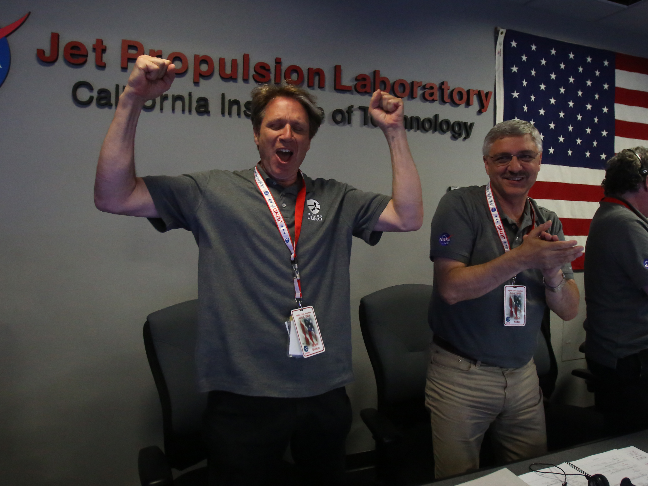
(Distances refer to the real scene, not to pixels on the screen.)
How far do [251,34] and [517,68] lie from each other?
177cm

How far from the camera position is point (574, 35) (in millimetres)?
3149

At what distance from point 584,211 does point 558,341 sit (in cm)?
96

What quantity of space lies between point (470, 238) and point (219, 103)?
157 centimetres

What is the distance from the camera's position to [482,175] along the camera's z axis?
2.94 metres

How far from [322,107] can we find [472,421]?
184 centimetres

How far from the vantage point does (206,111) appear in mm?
2410

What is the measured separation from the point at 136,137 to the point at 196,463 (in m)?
1.54

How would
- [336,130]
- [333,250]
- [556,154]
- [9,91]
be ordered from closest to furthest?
[333,250], [9,91], [336,130], [556,154]

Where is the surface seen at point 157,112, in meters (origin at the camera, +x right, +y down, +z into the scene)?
(-0.82, -0.64, 2.35)

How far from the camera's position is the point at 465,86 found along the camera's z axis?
9.42 ft

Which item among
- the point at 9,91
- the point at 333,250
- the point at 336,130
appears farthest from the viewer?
the point at 336,130

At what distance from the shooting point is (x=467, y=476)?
1052mm

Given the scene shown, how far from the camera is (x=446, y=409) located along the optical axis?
146cm

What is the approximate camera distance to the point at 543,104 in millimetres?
3049

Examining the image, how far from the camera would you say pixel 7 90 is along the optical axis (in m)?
2.18

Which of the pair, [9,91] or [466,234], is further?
[9,91]

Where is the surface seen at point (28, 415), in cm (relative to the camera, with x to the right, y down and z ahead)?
(-134, 79, 222)

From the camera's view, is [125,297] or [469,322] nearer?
[469,322]

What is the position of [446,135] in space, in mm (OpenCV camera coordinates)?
(788, -686, 2844)

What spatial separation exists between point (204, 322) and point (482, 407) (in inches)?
35.6

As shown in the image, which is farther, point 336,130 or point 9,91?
point 336,130

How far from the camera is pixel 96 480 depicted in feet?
7.56
